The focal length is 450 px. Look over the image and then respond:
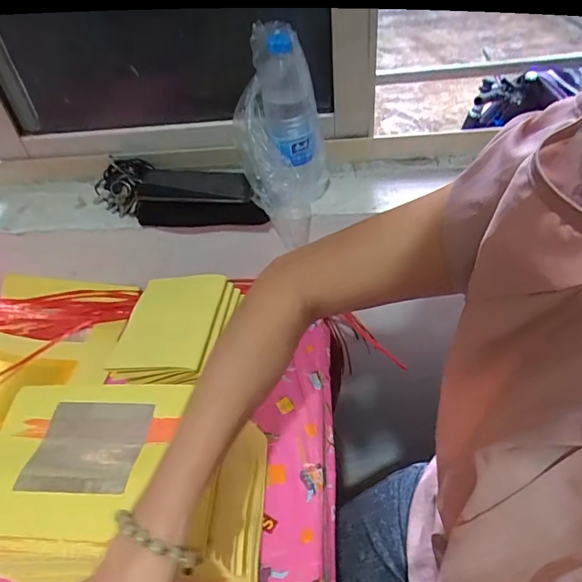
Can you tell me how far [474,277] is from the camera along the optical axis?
0.932ft

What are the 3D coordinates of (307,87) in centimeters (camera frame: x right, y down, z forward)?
(2.1, -25.9, 57.1)

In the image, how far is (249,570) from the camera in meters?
0.413

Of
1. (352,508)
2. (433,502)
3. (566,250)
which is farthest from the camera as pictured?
(352,508)

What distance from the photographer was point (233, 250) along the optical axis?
0.707m

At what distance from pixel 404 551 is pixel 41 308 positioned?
64.5 cm

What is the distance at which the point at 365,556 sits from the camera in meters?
0.585

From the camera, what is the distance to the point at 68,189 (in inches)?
30.58

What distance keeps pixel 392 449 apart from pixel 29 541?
2.973 feet

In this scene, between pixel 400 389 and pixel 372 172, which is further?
pixel 400 389

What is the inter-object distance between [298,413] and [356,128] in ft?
1.362

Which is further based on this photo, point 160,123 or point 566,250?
point 160,123

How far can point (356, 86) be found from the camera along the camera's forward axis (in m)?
0.625

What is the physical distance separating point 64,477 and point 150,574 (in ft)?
0.629

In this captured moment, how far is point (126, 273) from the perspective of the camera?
2.501ft

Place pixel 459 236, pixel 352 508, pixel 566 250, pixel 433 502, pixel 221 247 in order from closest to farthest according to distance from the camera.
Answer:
pixel 566 250 → pixel 459 236 → pixel 433 502 → pixel 352 508 → pixel 221 247

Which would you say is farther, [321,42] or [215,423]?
[321,42]

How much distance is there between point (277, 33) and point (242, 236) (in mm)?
274

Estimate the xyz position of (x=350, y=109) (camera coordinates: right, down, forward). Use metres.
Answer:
(0.085, -0.259, 0.643)

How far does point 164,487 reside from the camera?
0.948 feet

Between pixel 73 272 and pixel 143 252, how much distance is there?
0.473 feet

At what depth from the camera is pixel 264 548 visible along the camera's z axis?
0.459m

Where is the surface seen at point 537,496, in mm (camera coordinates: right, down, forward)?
(140, 117, 255)
